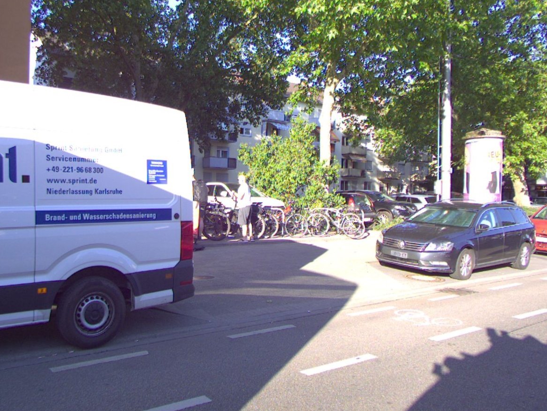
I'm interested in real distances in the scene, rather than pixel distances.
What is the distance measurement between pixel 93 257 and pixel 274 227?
9.43 meters

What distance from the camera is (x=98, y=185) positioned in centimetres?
454

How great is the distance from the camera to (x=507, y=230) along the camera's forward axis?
10819mm

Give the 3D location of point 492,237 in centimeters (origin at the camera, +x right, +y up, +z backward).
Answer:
(449, -64, -1048)

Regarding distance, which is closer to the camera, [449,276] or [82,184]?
[82,184]

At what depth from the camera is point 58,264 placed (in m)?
4.27

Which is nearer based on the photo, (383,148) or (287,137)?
(287,137)

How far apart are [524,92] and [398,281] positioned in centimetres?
2348

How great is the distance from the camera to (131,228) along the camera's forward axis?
4756mm

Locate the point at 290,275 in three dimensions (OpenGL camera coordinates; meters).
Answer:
(0.27, -1.22, -8.57)

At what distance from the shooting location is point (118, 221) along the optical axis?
4.66 m

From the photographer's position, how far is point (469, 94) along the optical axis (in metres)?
23.8

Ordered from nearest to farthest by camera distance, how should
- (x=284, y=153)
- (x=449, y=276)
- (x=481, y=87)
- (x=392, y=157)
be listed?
(x=449, y=276)
(x=284, y=153)
(x=481, y=87)
(x=392, y=157)

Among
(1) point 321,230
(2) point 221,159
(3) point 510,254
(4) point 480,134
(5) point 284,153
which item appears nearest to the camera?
(3) point 510,254

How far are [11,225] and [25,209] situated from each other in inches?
7.2

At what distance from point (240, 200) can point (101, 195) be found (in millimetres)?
7498

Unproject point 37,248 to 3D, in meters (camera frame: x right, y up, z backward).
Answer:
(-2.23, -0.39, -4.13)

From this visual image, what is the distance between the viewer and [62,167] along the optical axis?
4291 mm

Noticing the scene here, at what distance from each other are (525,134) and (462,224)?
1856 cm

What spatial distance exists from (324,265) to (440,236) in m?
2.26

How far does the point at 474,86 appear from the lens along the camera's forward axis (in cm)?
2362

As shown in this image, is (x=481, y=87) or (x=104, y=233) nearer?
(x=104, y=233)

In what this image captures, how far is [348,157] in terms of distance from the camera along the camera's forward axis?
62629 millimetres
